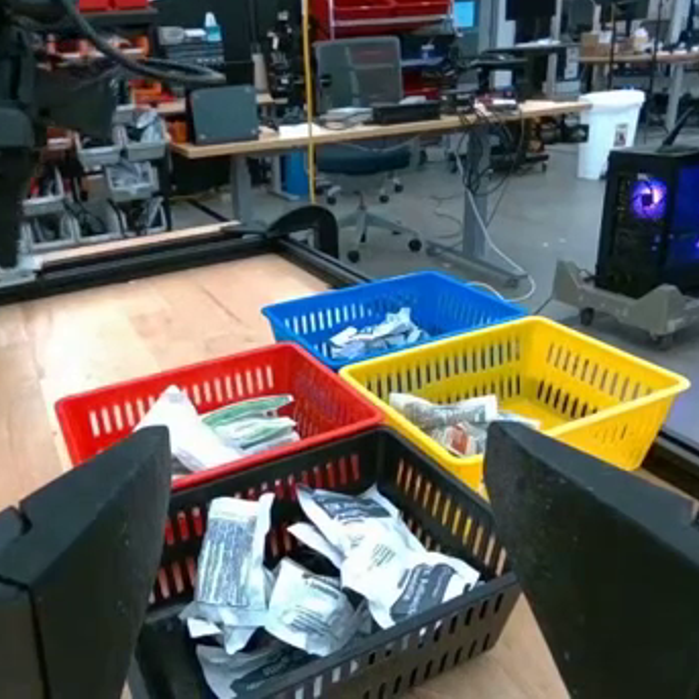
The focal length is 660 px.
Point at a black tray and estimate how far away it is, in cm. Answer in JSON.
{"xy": [406, 655], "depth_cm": 24.0}
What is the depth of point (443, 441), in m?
0.374
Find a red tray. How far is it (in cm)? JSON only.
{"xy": [98, 414], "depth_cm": 38.2}
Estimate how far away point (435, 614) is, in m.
0.238
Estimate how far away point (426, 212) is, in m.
3.889
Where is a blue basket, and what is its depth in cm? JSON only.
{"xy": [451, 304], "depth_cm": 50.3}
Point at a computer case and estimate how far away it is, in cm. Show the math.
Position in the image: (681, 200)
Endpoints: (682, 147), (682, 292)
Size in pixels = 292 - 147 = 145 px
True size: about 50.1 cm
Distance from the camera = focal length * true size / size in pixels = 660 * 50.1 / 145 = 228.0 cm
